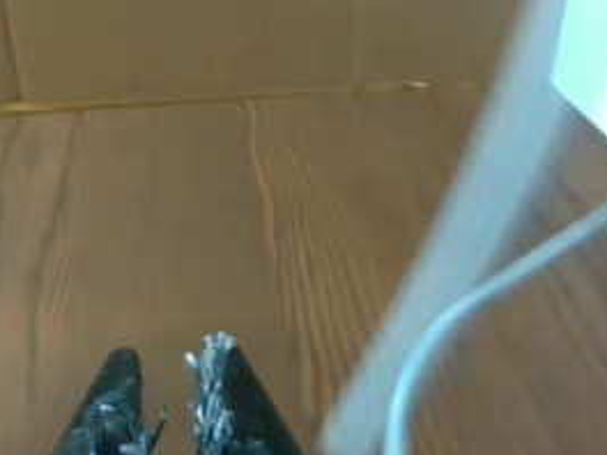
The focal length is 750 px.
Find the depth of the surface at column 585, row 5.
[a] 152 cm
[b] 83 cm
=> [b] 83 cm
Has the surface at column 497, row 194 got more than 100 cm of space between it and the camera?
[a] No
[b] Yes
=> [a] No
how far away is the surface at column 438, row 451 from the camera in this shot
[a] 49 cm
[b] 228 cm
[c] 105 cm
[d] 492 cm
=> [a] 49 cm
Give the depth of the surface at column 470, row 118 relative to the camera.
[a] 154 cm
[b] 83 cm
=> [b] 83 cm
